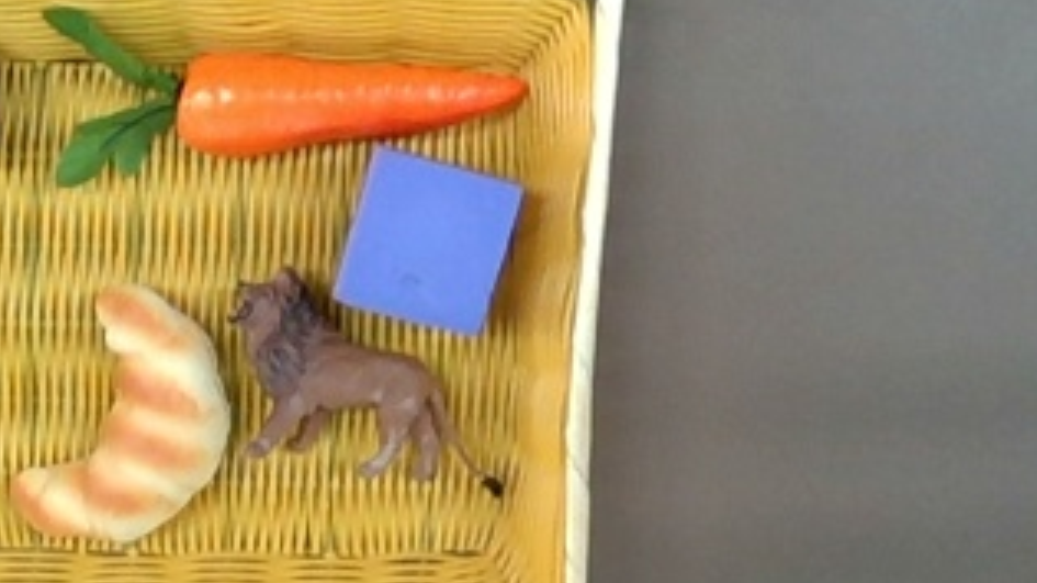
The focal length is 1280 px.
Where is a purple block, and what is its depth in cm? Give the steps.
Pixel: (429, 238)
Opposite edges: (407, 318), (449, 166)
Span in pixels = sqrt((449 - 407)^2 + (318 - 166)^2) = 158 px
Real span ≈ 6.1 cm
Depth = focal length * real span / span in pixels = 1280 * 6.1 / 158 = 49.4 cm
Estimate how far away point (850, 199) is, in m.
0.552
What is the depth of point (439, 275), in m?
0.495
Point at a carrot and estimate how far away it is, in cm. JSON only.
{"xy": [238, 103], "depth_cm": 51.2}
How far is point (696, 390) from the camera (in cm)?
56.3
